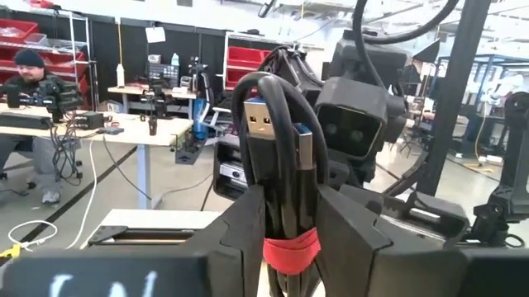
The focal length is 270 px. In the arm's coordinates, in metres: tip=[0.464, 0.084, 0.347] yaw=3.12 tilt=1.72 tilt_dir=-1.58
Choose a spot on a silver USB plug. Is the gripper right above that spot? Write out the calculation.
Silver USB plug: pixel (258, 121)
Going straight down, the gripper lands at: (291, 197)
Error right in the image ~ -0.015 m
Error up in the image ~ -0.003 m
Image right, in the arm's axes = (cos(yaw), sin(yaw)) = (cos(3.12), sin(3.12)) = (-1.000, 0.022)
Image up, in the arm's axes = (-sin(yaw), cos(yaw)) = (-0.022, -1.000)
Move = error right * image right + error up * image up = -0.015 * (-1.000, 0.022) + (-0.003) * (-0.022, -1.000) = (0.015, 0.003) m
Goal = tip + move = (0.464, 0.084) + (0.015, 0.003) = (0.479, 0.087) m
Distance to move = sqrt(0.015**2 + 0.003**2) = 0.015 m
Lined up (within 0.02 m)? 0.015 < 0.02, so yes
